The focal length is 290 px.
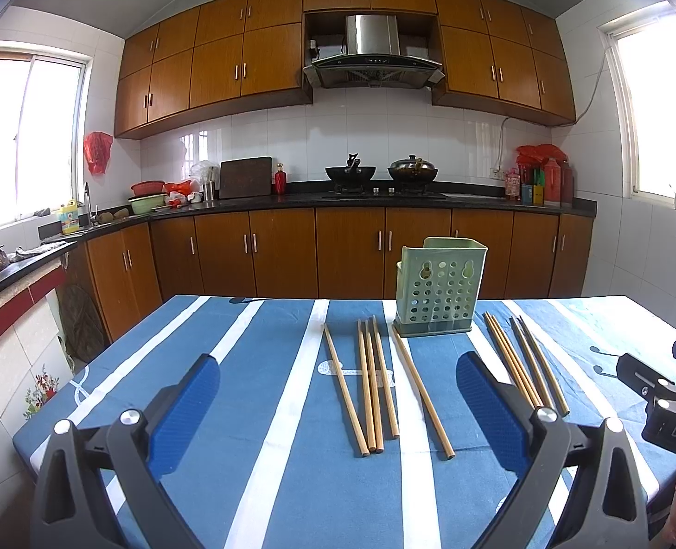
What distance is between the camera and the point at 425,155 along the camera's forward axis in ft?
6.194

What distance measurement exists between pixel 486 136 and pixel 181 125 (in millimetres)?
2429

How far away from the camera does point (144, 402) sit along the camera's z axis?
0.867 ft

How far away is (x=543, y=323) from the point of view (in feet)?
1.413

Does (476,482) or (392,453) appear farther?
(392,453)

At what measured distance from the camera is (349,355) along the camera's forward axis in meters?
0.385

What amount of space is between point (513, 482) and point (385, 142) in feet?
6.783

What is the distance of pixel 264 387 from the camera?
0.318 m

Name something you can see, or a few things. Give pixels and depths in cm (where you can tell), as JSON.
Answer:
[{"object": "blue striped table", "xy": [248, 439], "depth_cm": 23.8}, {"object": "green perforated utensil holder", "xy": [438, 288], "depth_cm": 40.2}, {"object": "tiled counter", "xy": [12, 300]}, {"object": "stove", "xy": [383, 192]}]

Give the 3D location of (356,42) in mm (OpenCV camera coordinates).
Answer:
(115, -1501, 1389)

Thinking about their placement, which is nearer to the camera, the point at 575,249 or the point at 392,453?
the point at 392,453

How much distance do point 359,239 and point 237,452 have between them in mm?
1385

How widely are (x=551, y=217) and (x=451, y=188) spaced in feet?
2.573

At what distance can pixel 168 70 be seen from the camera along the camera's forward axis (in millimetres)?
1422

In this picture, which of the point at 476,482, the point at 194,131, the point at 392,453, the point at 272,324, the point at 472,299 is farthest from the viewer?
the point at 194,131

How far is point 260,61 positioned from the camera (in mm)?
1410

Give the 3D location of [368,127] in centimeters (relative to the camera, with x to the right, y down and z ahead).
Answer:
(22.1, -106.0, 185.9)

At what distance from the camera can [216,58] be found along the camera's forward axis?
4.595 feet
